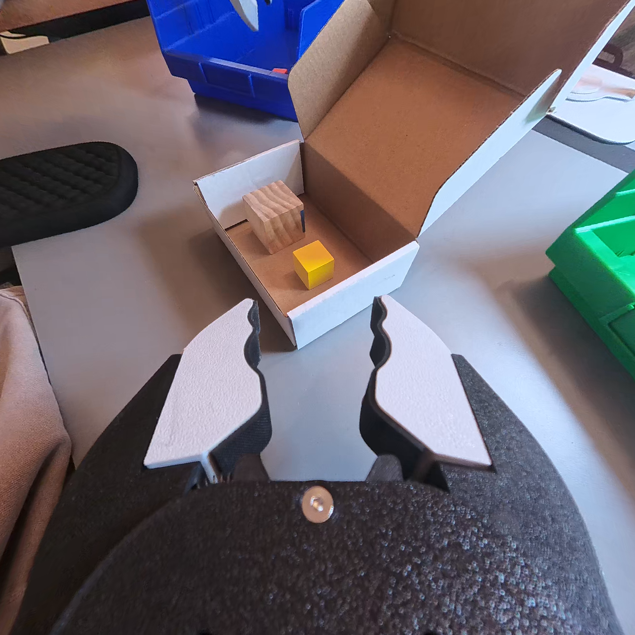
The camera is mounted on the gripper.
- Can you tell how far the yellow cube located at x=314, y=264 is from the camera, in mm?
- 211 mm.
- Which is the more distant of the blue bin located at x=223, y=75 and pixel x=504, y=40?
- The blue bin located at x=223, y=75.
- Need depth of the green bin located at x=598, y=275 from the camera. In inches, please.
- 7.0 in.
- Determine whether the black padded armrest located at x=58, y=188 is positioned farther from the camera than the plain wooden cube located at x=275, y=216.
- Yes.
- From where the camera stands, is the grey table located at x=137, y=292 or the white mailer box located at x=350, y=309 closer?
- The white mailer box.
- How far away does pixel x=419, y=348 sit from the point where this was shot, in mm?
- 93 mm.
